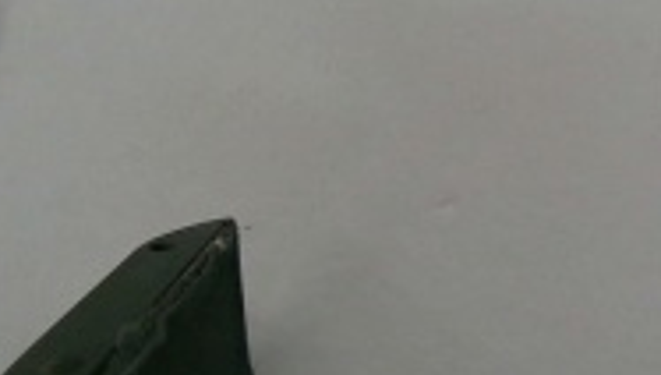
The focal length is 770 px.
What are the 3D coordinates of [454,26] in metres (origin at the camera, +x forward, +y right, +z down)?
(0.134, 0.022, -0.028)

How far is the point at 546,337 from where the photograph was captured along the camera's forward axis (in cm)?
10.3

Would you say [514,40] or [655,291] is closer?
[655,291]

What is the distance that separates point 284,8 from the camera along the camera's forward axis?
0.461ft

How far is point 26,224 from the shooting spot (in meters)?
0.124

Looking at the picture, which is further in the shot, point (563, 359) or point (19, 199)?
point (19, 199)

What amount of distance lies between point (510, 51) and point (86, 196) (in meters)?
0.072

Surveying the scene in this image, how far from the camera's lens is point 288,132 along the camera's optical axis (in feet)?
0.415

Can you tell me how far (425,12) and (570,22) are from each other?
26mm

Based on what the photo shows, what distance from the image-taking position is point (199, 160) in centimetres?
12.6

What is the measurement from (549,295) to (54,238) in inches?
2.88

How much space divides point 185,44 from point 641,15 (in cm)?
7.9

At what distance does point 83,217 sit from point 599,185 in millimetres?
78

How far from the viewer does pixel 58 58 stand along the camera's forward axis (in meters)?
0.140

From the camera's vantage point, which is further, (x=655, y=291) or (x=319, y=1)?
(x=319, y=1)

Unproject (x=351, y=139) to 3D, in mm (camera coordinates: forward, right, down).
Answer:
(124, 4, -8)

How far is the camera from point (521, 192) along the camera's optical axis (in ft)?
0.378

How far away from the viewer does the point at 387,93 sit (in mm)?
128

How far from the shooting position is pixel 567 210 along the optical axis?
0.370 feet

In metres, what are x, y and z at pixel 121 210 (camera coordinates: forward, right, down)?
(0.123, -0.031, 0.004)

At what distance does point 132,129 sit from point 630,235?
8.0 cm
